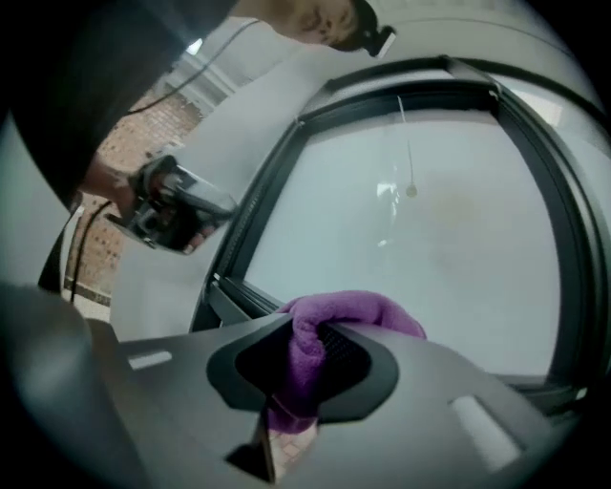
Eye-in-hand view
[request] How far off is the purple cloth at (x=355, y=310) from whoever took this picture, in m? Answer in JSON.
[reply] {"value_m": 0.09}
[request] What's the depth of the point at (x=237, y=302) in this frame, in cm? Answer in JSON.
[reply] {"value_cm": 35}
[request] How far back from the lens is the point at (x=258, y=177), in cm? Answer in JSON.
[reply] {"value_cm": 51}
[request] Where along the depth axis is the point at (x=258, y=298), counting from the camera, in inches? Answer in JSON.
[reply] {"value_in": 13}
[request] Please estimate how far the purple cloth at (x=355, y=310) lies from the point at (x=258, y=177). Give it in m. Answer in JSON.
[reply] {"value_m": 0.56}
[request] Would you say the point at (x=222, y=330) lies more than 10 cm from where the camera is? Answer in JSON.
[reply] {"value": false}
